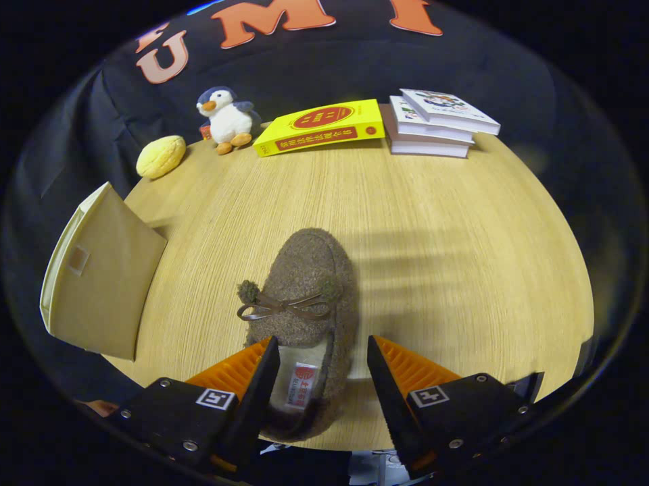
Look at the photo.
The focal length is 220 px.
From the lens, the wooden tabletop at (437,223) is about 264 millimeters away.
Looking through the camera, the surface at (184,306) is about 248 millimeters away.
From where the picture was taken, the surface at (160,368) is about 191 millimeters away.
The surface at (374,322) appears at a camera distance of 202 millimeters.
distance from the wooden tabletop at (437,223) to the surface at (316,161) is roughly 242 millimeters
